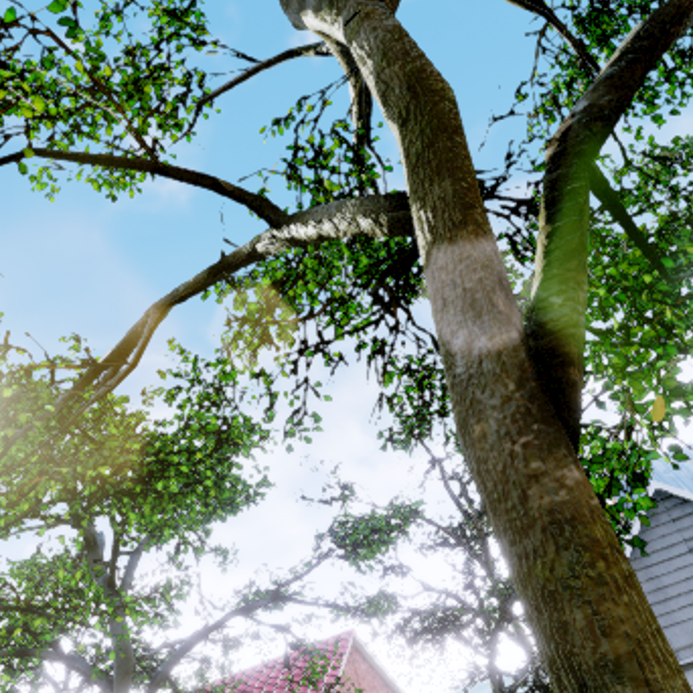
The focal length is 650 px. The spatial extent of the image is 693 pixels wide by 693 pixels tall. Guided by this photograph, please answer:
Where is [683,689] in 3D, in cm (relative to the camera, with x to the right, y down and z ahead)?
(117, 118, 231)

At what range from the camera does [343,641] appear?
25259mm

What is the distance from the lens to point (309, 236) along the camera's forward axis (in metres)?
5.00

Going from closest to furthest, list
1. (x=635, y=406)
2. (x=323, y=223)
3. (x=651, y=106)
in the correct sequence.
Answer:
(x=323, y=223) → (x=635, y=406) → (x=651, y=106)

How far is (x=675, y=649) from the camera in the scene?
1469cm

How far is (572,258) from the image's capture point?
3217mm

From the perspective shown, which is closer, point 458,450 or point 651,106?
point 651,106

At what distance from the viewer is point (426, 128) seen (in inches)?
139

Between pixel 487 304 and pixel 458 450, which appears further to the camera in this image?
pixel 458 450

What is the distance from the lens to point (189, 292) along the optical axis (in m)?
6.89

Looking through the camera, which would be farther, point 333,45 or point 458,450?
point 458,450

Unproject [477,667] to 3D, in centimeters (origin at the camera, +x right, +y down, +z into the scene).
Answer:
(342, 832, 1742)

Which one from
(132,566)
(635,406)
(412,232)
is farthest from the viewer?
(132,566)

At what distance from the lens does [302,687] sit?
2319cm

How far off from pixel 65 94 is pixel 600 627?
316 inches

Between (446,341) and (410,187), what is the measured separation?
982 mm

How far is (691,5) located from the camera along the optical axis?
12.1 ft

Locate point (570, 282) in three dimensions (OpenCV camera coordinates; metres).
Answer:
(1.09, -0.32, 3.15)

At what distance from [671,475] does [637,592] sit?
86.4ft

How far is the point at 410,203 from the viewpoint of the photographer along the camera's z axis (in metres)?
3.57

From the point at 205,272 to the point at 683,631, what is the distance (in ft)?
46.0

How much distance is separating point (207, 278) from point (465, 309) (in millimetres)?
4143

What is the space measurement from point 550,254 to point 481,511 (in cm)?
2987
